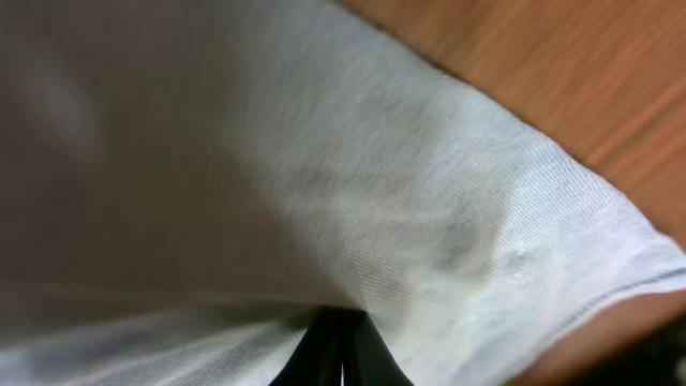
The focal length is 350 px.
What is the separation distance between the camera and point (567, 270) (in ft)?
0.412

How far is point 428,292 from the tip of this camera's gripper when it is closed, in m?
0.030

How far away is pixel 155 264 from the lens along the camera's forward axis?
2.90 inches

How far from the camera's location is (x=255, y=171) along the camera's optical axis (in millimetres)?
68

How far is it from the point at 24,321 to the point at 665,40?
0.148 meters

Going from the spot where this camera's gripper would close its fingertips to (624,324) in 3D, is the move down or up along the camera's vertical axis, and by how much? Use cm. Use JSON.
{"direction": "down", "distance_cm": 3.6}

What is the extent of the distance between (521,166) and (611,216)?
0.051 meters

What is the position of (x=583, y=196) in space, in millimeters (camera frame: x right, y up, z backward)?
(72, -2, -102)

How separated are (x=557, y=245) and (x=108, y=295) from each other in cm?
12.7

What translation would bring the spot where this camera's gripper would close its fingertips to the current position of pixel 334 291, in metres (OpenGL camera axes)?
(-0.001, 0.008, -0.001)

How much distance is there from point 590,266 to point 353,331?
105mm

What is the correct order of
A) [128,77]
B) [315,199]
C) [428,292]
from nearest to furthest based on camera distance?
[128,77]
[315,199]
[428,292]

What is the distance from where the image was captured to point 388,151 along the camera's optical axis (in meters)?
0.074

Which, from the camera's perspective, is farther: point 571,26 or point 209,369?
point 209,369

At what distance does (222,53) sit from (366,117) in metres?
0.028

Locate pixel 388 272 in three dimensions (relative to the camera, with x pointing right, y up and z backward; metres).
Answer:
(0.013, -0.023, -0.096)

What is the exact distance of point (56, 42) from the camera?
4.7cm

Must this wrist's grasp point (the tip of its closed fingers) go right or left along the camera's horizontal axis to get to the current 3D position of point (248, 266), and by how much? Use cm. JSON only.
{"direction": "left", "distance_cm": 2.2}

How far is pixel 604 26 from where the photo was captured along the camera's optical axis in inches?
2.70

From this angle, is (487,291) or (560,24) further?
(487,291)

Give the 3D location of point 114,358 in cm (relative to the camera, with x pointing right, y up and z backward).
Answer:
(-5.4, -4.0, -8.2)

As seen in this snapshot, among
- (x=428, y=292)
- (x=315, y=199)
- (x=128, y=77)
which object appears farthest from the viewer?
(x=428, y=292)

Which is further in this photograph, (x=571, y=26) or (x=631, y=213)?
(x=631, y=213)

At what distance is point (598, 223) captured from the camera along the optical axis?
11.2 centimetres

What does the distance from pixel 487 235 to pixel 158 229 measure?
0.084 m

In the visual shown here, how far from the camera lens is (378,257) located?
0.092m

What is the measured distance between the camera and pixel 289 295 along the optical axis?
0.092 meters
